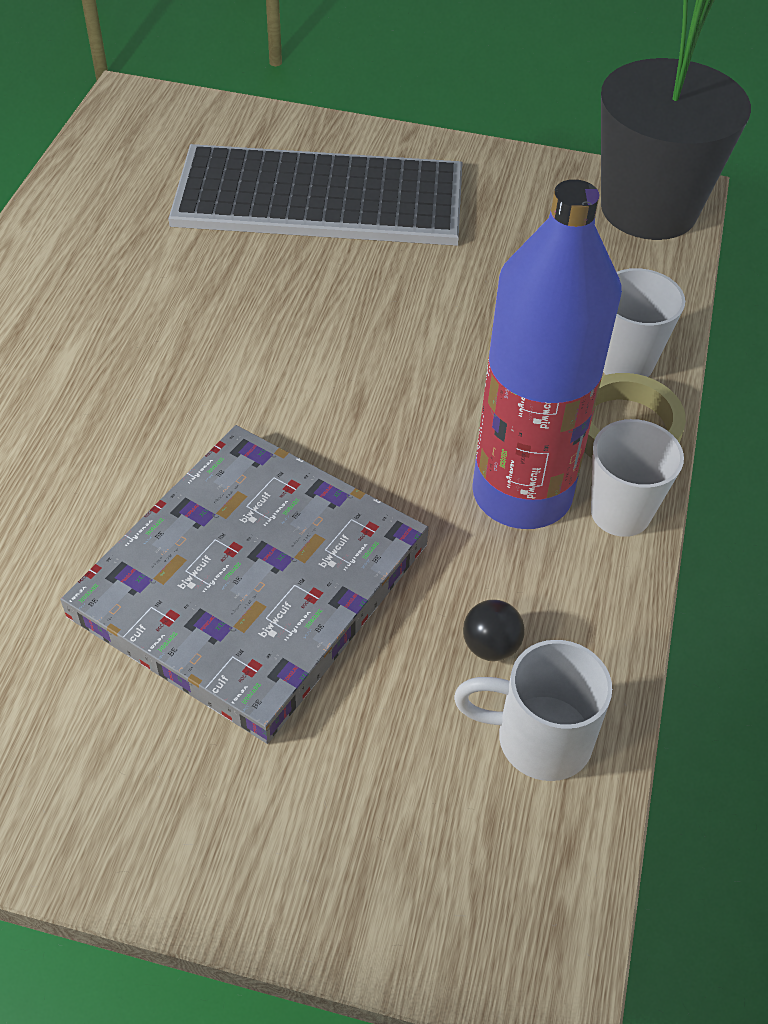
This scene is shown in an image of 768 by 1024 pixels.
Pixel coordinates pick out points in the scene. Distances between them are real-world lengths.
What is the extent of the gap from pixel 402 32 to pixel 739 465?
55.31 inches

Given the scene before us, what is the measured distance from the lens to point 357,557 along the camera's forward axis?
0.95m

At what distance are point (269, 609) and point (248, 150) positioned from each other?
0.61 meters

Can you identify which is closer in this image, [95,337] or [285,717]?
[285,717]

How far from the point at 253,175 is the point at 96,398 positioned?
1.111 feet

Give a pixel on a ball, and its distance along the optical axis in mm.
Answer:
(493, 630), 896 mm

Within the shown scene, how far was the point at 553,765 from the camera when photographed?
2.785 ft

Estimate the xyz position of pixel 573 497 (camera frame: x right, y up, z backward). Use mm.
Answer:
(164, 13, -1034)

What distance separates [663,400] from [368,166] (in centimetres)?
43.8

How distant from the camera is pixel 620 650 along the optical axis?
93.9cm

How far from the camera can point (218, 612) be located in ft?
3.02

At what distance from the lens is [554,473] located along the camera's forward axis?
0.96 m

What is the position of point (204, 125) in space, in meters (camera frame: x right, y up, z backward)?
(-0.205, 0.441, -1.360)

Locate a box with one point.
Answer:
(247, 579)

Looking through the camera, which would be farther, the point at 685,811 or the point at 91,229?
the point at 685,811

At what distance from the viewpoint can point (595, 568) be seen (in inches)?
38.88

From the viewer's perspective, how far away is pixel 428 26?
2763 millimetres

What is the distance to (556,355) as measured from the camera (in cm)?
85.1

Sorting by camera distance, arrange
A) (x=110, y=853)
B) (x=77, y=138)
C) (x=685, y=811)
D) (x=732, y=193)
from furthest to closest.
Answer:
(x=732, y=193), (x=685, y=811), (x=77, y=138), (x=110, y=853)
